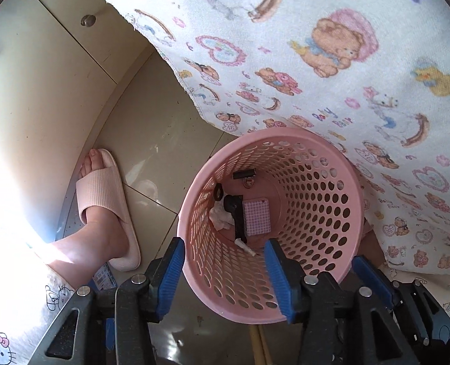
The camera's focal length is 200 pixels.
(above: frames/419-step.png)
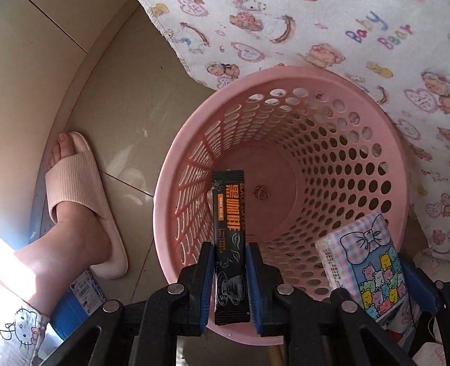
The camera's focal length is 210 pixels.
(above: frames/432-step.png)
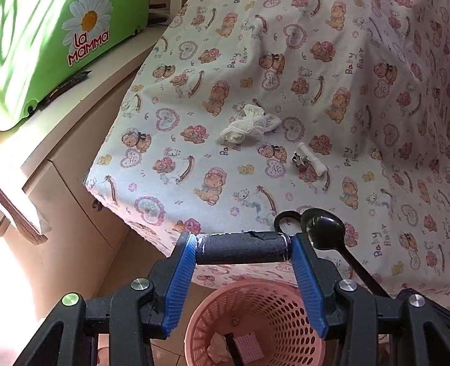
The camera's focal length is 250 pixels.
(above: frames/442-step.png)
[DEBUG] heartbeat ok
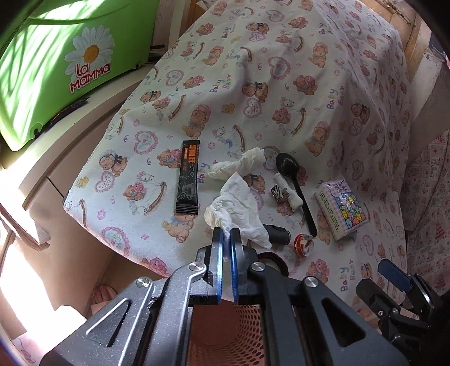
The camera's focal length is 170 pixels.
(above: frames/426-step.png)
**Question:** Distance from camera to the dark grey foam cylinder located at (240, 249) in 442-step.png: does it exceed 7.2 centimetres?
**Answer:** yes

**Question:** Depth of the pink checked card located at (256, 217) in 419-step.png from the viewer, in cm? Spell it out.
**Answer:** thirty-nine centimetres

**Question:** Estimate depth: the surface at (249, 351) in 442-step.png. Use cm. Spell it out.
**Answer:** forty-eight centimetres

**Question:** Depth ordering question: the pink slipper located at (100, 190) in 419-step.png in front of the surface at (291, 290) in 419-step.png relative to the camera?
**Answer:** no

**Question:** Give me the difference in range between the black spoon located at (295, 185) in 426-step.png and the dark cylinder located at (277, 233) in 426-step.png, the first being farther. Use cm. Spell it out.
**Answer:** five centimetres

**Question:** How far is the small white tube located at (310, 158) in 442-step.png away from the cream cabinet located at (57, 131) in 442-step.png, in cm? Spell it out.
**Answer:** thirty-four centimetres

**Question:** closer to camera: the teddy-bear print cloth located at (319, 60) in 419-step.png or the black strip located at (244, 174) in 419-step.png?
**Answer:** the teddy-bear print cloth

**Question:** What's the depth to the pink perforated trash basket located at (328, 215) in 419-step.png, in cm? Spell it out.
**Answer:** twenty-eight centimetres

